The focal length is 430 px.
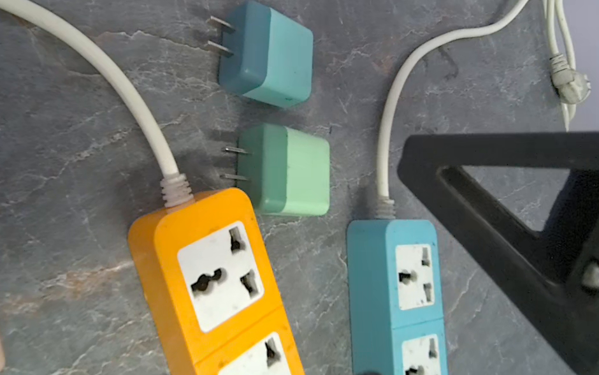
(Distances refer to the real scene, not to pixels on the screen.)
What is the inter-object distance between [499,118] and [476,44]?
0.219ft

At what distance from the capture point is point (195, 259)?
17.6 centimetres

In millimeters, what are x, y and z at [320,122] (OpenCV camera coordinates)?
(12, -39, 270)

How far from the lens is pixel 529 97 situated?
465 mm

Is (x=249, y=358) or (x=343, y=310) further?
(x=343, y=310)

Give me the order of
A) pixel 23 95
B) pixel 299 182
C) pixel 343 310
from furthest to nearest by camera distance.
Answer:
pixel 343 310 → pixel 299 182 → pixel 23 95

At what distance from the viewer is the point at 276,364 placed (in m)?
0.197

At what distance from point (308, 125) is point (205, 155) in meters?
0.073

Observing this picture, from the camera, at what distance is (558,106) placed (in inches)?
20.09

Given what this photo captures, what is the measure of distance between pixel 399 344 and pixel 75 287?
172 millimetres

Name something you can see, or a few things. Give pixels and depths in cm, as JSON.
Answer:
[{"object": "orange power strip", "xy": [234, 331], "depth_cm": 18.4}, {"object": "teal plug", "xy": [267, 55], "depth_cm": 21.4}]

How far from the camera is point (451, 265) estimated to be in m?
0.344

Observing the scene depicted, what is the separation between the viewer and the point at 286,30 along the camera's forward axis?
8.81 inches

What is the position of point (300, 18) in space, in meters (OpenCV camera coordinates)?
(0.000, -0.101, 0.268)

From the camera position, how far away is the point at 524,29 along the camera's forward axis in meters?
0.477

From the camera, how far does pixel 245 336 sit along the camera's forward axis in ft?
0.616

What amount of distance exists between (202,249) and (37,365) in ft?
0.248

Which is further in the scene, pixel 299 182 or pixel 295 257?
pixel 295 257
